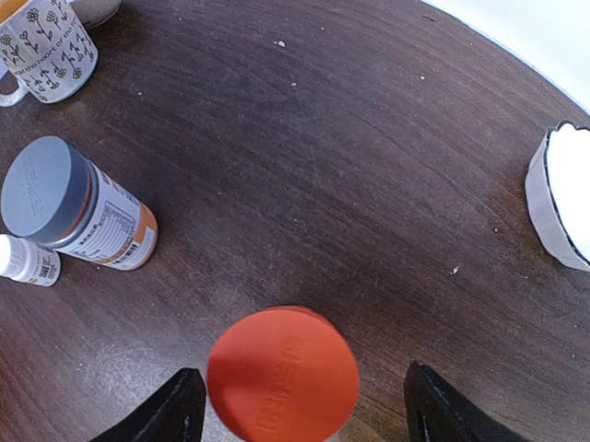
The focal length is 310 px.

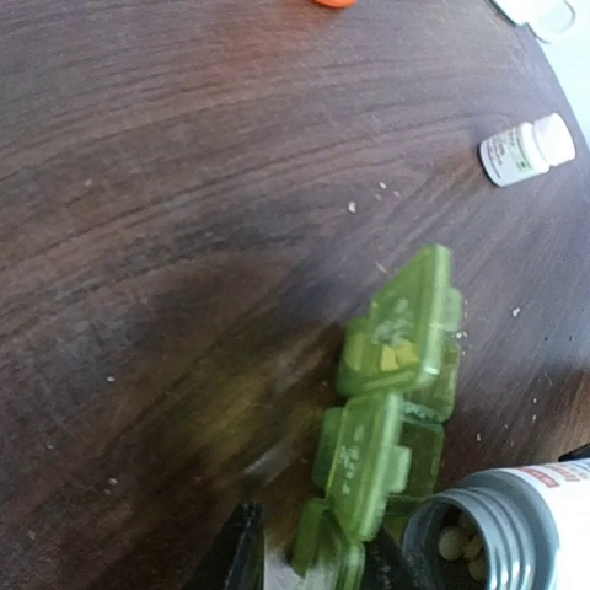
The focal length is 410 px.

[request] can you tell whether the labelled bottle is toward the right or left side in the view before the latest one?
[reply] left
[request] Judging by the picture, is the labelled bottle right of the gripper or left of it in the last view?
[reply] right
